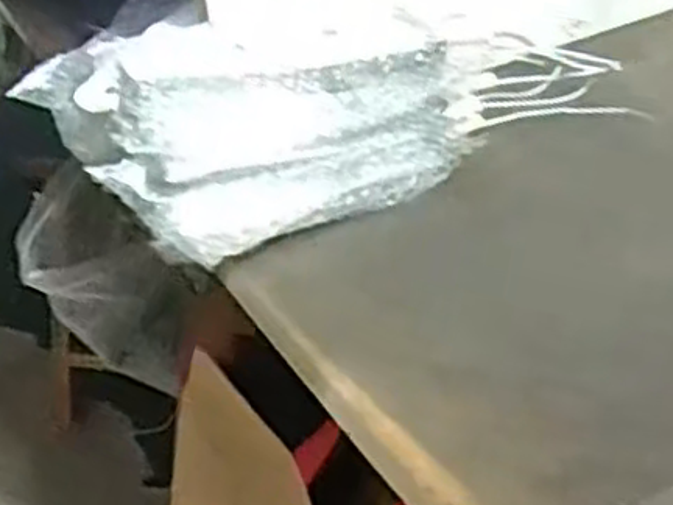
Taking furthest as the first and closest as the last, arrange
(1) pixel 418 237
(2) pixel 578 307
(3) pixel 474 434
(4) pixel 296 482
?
(4) pixel 296 482, (1) pixel 418 237, (2) pixel 578 307, (3) pixel 474 434

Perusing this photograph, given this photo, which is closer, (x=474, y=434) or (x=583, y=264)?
(x=474, y=434)

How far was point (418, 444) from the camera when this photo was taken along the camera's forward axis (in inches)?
14.60

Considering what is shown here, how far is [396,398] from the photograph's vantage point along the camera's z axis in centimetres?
38.9

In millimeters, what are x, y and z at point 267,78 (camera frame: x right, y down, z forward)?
(-29, -74, 441)

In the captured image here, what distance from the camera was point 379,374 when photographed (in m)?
0.399

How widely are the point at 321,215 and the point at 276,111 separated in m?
0.055

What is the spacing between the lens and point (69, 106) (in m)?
0.551

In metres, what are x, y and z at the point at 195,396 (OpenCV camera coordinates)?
(-0.091, 0.093, 0.671)

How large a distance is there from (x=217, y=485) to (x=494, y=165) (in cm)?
29.2

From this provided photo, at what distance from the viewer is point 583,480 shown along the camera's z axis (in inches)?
13.80

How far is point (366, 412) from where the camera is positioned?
1.264 feet

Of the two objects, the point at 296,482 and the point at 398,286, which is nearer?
the point at 398,286

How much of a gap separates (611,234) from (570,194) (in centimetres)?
3.3

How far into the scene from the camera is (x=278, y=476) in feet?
1.986

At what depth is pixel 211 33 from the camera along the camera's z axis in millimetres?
465

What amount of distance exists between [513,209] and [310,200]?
0.307ft

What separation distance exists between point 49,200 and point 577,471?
0.435 m

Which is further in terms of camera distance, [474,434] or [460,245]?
[460,245]

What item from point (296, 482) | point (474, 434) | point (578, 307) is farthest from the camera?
point (296, 482)

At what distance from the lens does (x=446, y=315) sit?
0.423 meters

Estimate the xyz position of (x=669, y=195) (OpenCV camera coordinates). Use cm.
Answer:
(15.2, -2.6, 47.3)

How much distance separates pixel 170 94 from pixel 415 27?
0.128 metres
